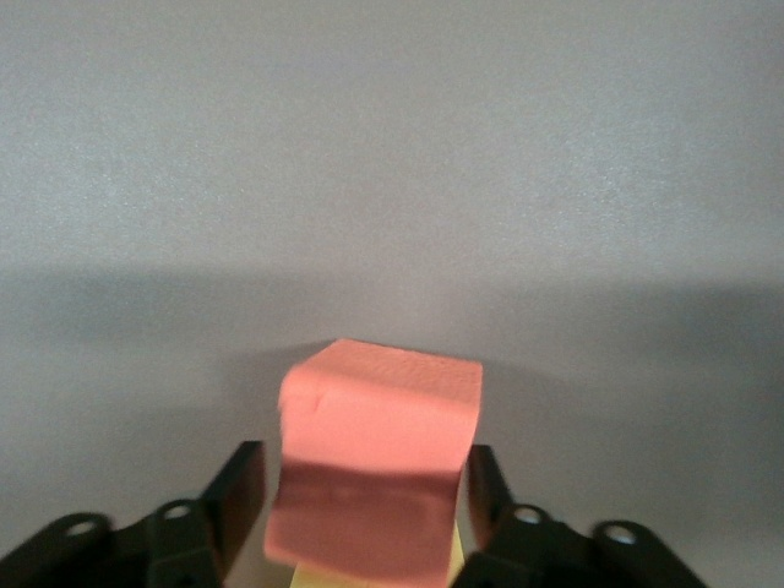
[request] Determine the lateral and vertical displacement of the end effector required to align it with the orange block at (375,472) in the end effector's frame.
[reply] Right by 0.004 m, then up by 0.013 m
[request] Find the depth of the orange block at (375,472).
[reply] Approximately 0.140 m
